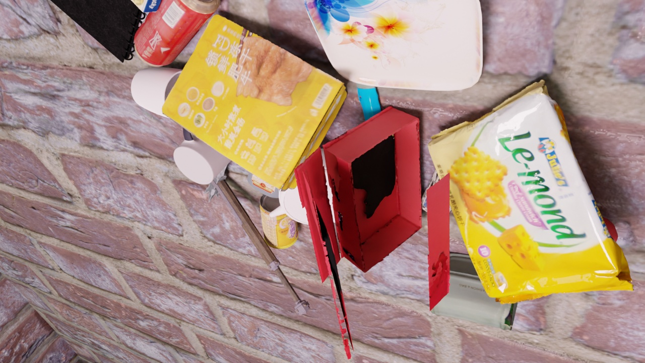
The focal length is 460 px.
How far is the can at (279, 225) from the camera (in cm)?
86.6
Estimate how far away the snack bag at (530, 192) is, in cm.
55.1
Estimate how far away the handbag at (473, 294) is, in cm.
72.5
